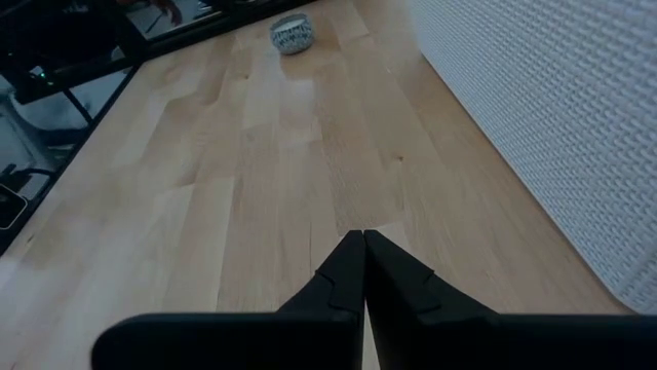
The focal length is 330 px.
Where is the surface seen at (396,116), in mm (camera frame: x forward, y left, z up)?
(307, -59, 64)

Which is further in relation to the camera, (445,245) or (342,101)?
(342,101)

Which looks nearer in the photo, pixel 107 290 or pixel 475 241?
pixel 475 241

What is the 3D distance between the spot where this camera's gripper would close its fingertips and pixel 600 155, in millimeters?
106

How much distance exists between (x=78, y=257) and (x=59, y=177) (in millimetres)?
182

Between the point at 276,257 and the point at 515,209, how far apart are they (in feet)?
0.52

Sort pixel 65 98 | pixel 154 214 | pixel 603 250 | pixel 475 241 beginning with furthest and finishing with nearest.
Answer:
pixel 65 98 > pixel 154 214 > pixel 475 241 > pixel 603 250

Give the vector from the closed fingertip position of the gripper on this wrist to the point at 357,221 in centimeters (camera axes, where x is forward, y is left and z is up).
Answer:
(12.6, -0.7, -0.6)

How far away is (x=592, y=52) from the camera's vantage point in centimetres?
11.8

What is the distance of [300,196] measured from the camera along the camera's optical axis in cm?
26.8

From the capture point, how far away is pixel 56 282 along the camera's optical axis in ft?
0.90

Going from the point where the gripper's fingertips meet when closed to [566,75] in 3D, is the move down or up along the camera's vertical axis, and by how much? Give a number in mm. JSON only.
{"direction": "up", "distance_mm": 64}

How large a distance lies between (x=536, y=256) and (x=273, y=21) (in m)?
0.60

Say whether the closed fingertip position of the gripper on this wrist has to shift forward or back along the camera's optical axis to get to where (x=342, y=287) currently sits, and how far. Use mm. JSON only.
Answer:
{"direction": "back", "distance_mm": 41}

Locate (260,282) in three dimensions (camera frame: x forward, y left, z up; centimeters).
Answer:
(22.1, 4.8, -6.3)

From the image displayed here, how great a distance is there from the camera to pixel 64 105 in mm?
607

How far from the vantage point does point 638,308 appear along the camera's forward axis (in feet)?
0.49

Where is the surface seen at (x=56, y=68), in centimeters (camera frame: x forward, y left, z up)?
(72.1, 60.1, 25.7)

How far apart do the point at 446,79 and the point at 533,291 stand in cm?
20.8

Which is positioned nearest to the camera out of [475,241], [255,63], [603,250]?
[603,250]

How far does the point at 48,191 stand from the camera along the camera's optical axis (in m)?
0.39

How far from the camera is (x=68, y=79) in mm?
699

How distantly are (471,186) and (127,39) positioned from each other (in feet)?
2.33

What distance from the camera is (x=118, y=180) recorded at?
36.4 centimetres

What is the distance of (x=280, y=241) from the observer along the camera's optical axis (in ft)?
0.79

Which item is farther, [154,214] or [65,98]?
[65,98]

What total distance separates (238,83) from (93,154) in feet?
0.68
